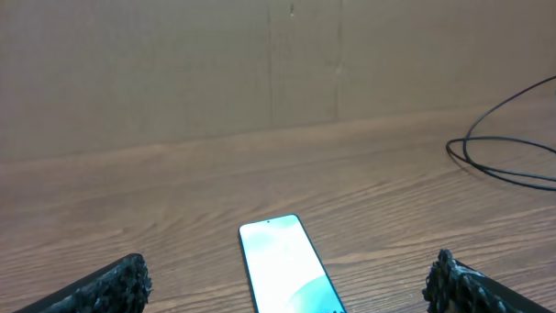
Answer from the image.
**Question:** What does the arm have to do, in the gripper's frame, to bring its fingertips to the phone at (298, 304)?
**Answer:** 4 mm right, then 156 mm down, then 114 mm forward

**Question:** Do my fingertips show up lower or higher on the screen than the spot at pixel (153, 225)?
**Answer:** Lower

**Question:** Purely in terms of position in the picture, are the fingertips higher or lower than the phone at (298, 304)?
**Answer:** Higher

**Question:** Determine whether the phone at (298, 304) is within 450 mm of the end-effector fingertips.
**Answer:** Yes

